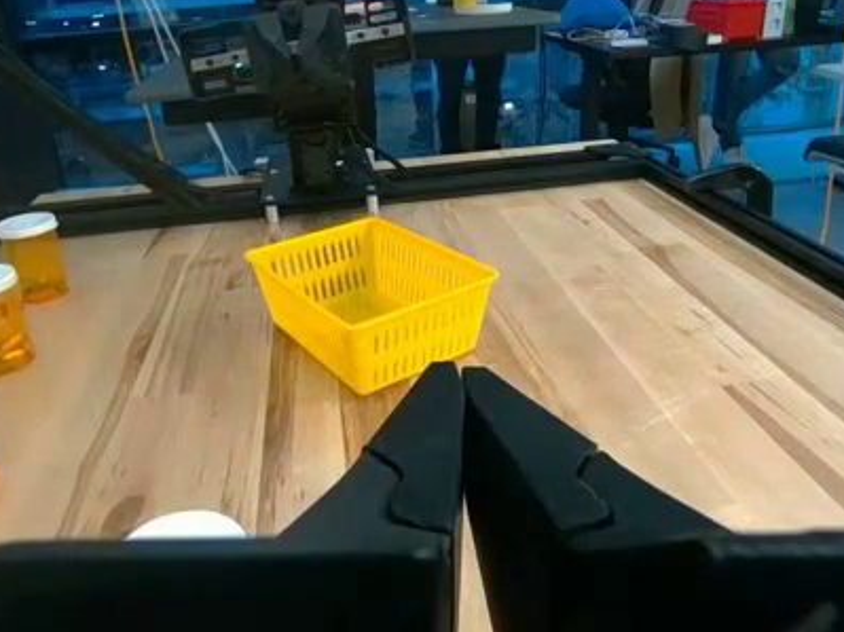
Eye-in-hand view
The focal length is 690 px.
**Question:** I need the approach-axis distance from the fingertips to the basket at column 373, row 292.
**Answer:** 40.2 cm.

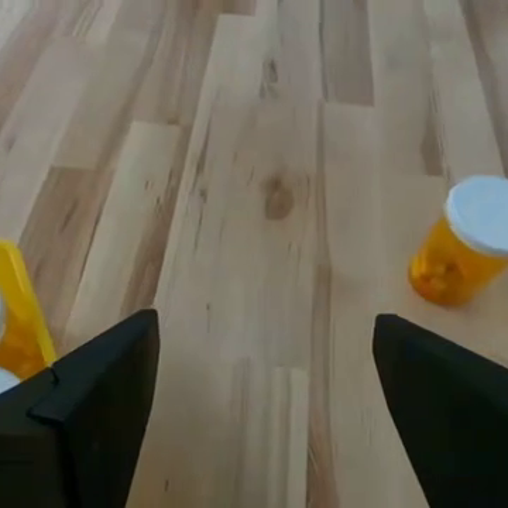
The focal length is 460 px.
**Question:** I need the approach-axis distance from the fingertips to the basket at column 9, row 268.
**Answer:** 9.3 cm.

